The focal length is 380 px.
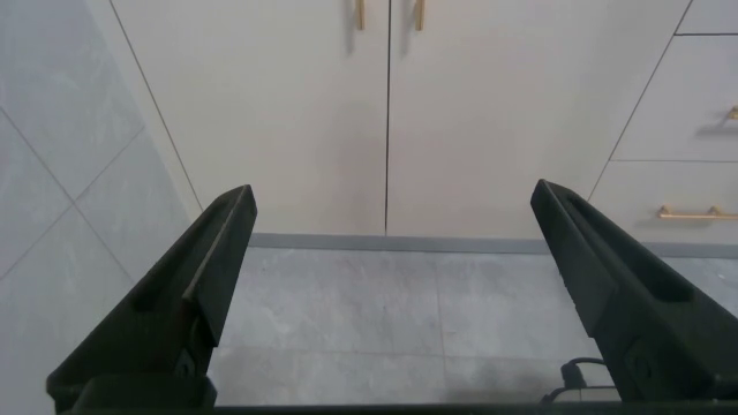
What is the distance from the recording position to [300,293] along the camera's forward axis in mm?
946

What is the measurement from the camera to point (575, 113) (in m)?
0.636

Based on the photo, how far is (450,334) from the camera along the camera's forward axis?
854 mm

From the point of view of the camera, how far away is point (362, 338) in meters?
0.857

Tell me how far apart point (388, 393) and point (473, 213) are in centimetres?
41.9

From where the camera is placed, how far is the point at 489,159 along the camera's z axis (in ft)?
2.347

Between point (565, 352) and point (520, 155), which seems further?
point (565, 352)

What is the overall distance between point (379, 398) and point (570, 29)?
2.401 ft

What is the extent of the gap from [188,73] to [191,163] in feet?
0.661

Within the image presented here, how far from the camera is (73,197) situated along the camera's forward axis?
0.548m

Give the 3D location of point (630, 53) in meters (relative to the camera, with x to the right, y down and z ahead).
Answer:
(0.395, -0.237, 0.559)

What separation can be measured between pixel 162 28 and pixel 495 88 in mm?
528

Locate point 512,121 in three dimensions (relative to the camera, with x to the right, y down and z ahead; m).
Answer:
(0.253, -0.157, 0.655)

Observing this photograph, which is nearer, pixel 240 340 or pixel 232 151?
pixel 232 151

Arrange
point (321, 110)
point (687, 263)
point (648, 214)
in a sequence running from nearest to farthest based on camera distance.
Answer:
point (321, 110) < point (648, 214) < point (687, 263)

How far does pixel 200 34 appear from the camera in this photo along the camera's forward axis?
1.875ft

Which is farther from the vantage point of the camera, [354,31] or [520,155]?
[520,155]

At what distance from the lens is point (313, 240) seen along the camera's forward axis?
1019 mm

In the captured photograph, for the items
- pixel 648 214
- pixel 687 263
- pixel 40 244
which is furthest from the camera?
pixel 687 263

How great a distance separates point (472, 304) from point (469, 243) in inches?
6.61

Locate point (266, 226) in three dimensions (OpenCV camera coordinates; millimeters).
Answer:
(-237, 35, 890)

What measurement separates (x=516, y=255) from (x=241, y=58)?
2.640 ft

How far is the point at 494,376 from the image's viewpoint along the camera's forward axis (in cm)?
79.0
